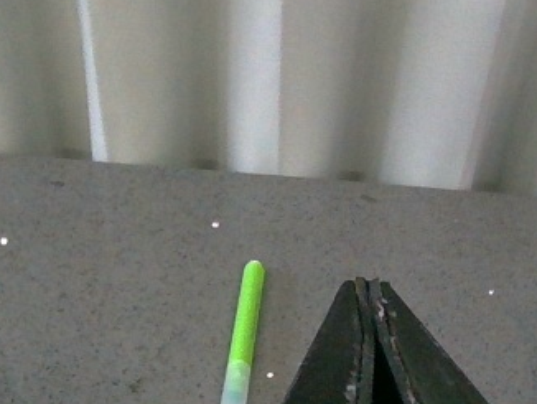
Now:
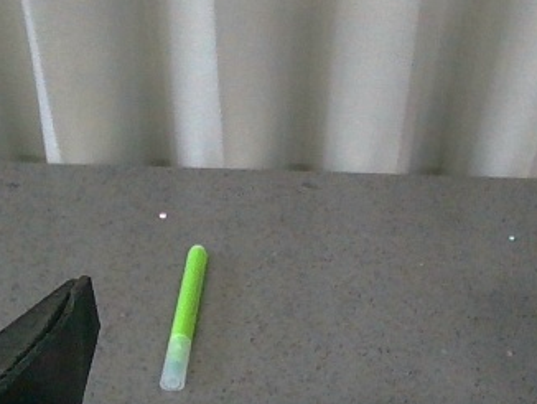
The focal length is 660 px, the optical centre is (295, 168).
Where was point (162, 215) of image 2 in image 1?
[214, 224]
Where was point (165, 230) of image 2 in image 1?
[218, 240]
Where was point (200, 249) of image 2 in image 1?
[257, 265]
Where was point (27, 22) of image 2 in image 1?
[82, 14]
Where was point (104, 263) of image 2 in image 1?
[155, 274]
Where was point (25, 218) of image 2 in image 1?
[71, 220]
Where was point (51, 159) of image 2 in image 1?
[98, 156]
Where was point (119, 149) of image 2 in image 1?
[168, 149]
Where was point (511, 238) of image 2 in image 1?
out of view
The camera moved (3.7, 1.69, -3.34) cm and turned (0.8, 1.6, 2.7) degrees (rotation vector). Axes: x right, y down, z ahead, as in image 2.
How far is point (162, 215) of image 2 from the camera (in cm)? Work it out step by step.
Same point in image 1: (214, 224)
Lens distortion: small
Without the rotation = (214, 224) rotated by (-0.8, -1.6, -2.7) degrees = (198, 238)
Shift in x = 198 - 162 = 36 px
Pixels from centre = 198 - 295 = -97 px
Depth = (focal length · move right - pixels from centre · move ahead) / shift = (660 · 3.7 - (-97) · (-3.34)) / 36 = (2442 - 323.98) / 36 = 2118.02 / 36 = 58.8 cm
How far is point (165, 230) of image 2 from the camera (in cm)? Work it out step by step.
Same point in image 1: (218, 240)
Lens distortion: small
Without the rotation = (218, 240) rotated by (-0.8, -1.6, -2.7) degrees = (203, 254)
Shift in x = 203 - 165 = 38 px
Pixels from centre = 203 - 295 = -92 px
Depth = (focal length · move right - pixels from centre · move ahead) / shift = (660 · 3.7 - (-92) · (-3.34)) / 38 = (2442 - 307.28) / 38 = 2134.72 / 38 = 56.2 cm
